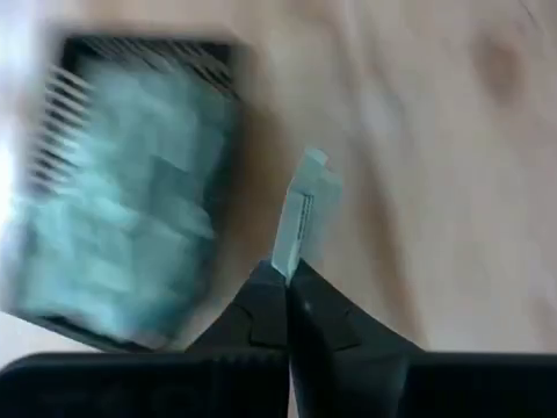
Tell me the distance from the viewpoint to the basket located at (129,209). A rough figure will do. About 0.16 metres.
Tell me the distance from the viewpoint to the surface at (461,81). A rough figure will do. About 0.19 metres.
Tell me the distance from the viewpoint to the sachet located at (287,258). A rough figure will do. About 0.10 metres.
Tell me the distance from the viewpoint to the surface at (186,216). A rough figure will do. About 0.17 metres.
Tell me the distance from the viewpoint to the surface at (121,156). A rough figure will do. About 0.17 metres.
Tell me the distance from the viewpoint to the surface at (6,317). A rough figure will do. About 0.25 metres.
